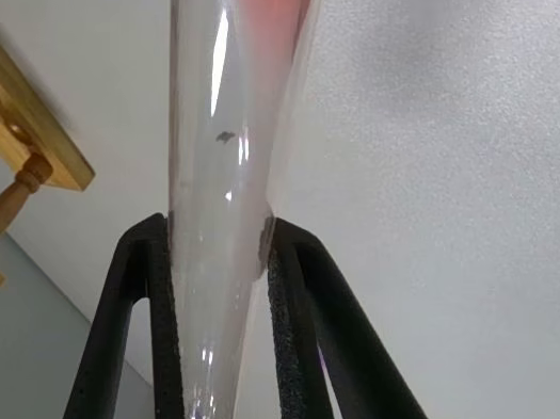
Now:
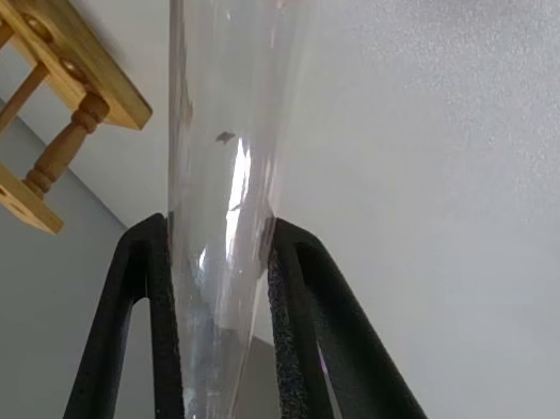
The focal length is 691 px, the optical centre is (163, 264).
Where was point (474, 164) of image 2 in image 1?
[393, 209]
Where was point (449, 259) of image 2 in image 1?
[378, 308]
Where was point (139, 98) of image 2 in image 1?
[81, 159]
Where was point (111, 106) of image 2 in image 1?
[54, 167]
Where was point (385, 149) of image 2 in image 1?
[313, 198]
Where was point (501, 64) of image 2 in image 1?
[410, 109]
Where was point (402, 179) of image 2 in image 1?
[330, 228]
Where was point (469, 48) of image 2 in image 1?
[381, 95]
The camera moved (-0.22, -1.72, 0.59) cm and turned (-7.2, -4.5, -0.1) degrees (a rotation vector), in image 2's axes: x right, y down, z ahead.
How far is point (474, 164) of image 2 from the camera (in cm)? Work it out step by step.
Same point in image 1: (393, 209)
Lens distortion: small
Without the rotation = (393, 209) rotated by (7.2, 4.5, 0.1) degrees = (460, 118)
Parallax in y = 118 - 164 = -46 px
Pixels from centre = 118 - 264 = -146 px
Depth = (focal length × move down - pixels from centre × move ahead) / parallax = (691 × (-1.72) - (-146) × 0.59) / (-46) = (-1188.52 - (-86.14)) / (-46) = -1102.38 / (-46) = 24.0 cm
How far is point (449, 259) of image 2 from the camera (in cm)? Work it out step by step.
Same point in image 1: (378, 308)
Lens distortion: small
Without the rotation = (378, 308) rotated by (7.2, 4.5, 0.1) degrees = (439, 221)
Parallax in y = 221 - 259 = -38 px
Pixels from centre = 221 - 264 = -43 px
Depth = (focal length × move down - pixels from centre × move ahead) / parallax = (691 × (-1.72) - (-43) × 0.59) / (-38) = (-1188.52 - (-25.37)) / (-38) = -1163.15 / (-38) = 30.6 cm
